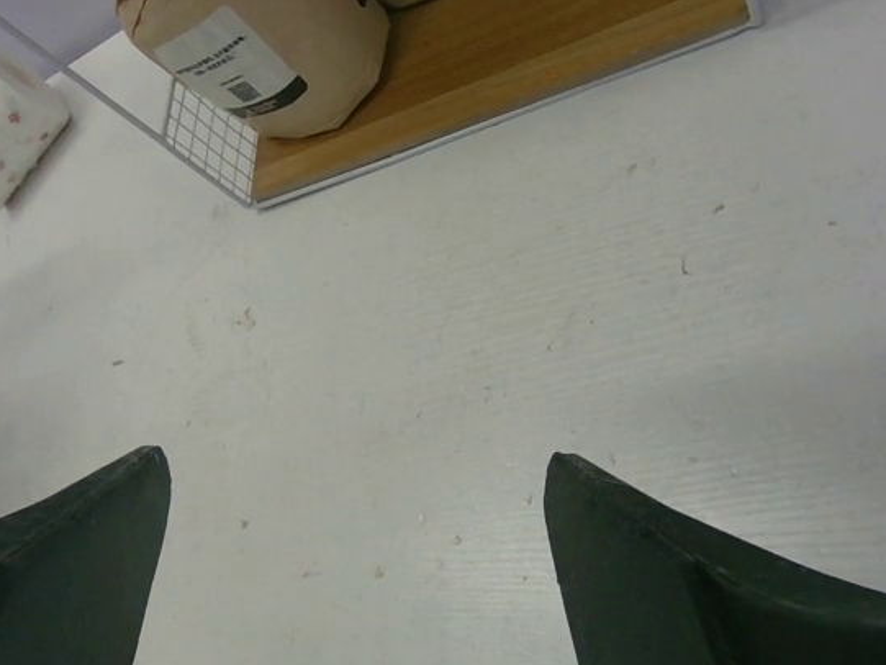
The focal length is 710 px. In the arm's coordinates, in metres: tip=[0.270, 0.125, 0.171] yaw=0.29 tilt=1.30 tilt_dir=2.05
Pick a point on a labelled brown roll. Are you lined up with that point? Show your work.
Labelled brown roll: at (254, 43)
Going straight down, the gripper lands at: (606, 552)
Offset right in the picture ≈ -0.122 m
Offset up in the picture ≈ 0.258 m
Picture right, in the arm's axes = (cos(yaw), sin(yaw)) = (cos(0.29), sin(0.29)) = (0.958, 0.286)
Picture up, in the arm's axes = (-sin(yaw), cos(yaw)) = (-0.286, 0.958)
Move = offset right · picture right + offset up · picture up = -0.122 · (0.958, 0.286) + 0.258 · (-0.286, 0.958) = (-0.191, 0.212) m
Goal = tip + move = (0.270, 0.125) + (-0.191, 0.212) = (0.079, 0.337) m
Distance to move = √((-0.191)² + 0.212²) = 0.285 m
Lined up (within 0.02 m)? 0.285 ≥ 0.02, so no
